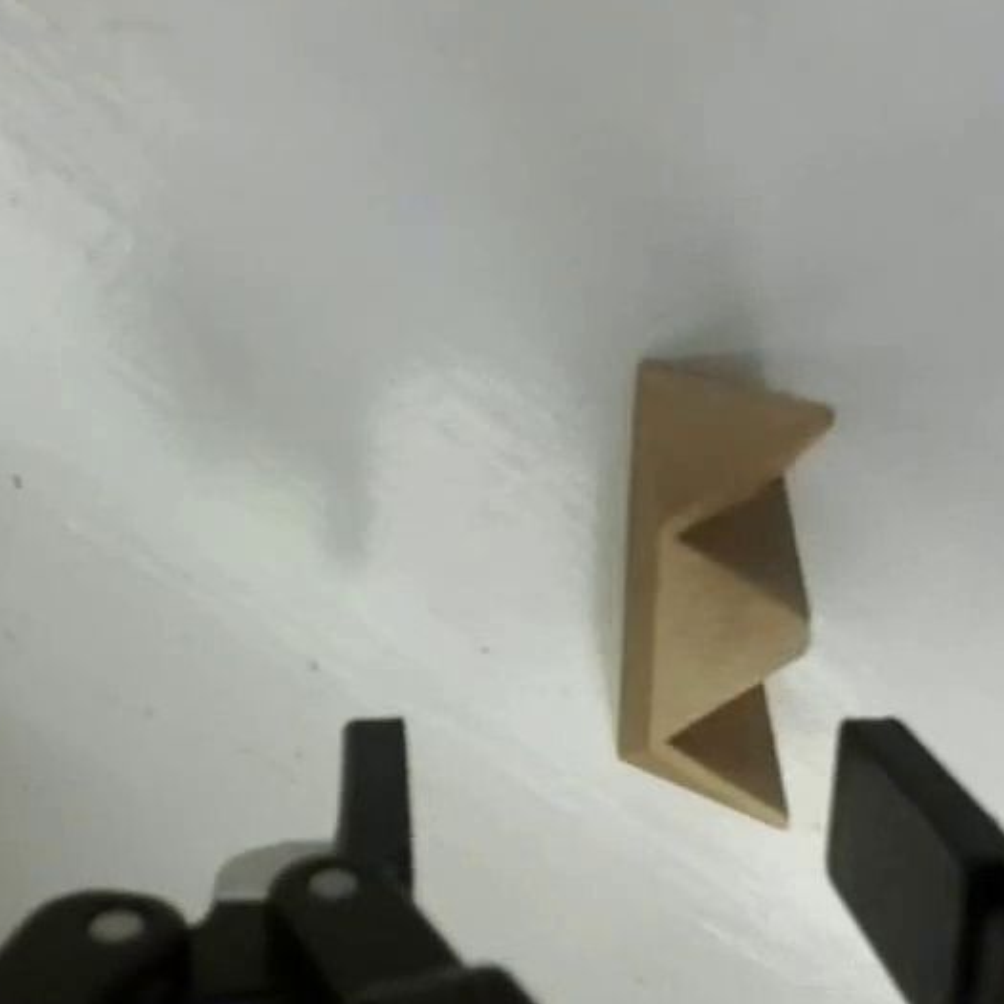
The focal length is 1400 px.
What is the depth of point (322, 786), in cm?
21.9
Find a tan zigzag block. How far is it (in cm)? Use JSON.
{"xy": [702, 589], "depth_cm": 18.5}
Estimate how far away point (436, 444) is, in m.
0.192
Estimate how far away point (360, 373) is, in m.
0.187
